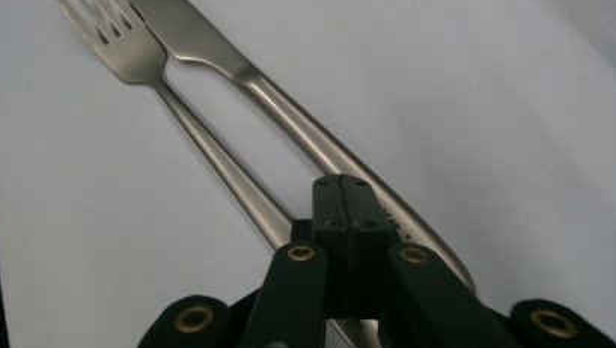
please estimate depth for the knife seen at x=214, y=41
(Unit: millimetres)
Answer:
134
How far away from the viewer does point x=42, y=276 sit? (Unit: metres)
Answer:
0.11
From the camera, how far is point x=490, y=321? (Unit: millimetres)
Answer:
51
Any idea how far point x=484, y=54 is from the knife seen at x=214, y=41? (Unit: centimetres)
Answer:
11
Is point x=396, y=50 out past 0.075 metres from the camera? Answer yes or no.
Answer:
yes
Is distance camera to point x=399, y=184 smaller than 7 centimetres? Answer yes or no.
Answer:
no
